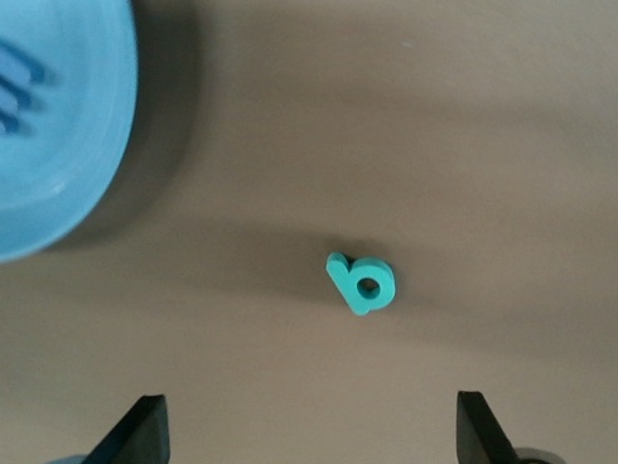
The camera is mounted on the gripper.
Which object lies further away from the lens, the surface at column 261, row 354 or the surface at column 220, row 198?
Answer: Of the surface at column 261, row 354 and the surface at column 220, row 198, the more remote from the camera is the surface at column 261, row 354.
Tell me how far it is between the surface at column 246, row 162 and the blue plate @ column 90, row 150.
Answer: The surface at column 246, row 162 and the blue plate @ column 90, row 150 sit about 6.5 centimetres from each other.
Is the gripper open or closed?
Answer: The gripper is open.
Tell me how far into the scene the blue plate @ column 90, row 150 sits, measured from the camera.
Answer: The image puts the blue plate @ column 90, row 150 at a depth of 20.9 centimetres.
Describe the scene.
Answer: A small teal object shaped like a letter b lies on a plain beige-brown surface. Part of a round light-blue dish shows at the top left, with some blue shapes at its edge. Two dark gripper fingers reach in from the bottom.
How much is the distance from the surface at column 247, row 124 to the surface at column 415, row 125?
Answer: The surface at column 415, row 125 lies at a distance from the surface at column 247, row 124 of about 6.9 centimetres.
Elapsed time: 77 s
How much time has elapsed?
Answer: 77 seconds
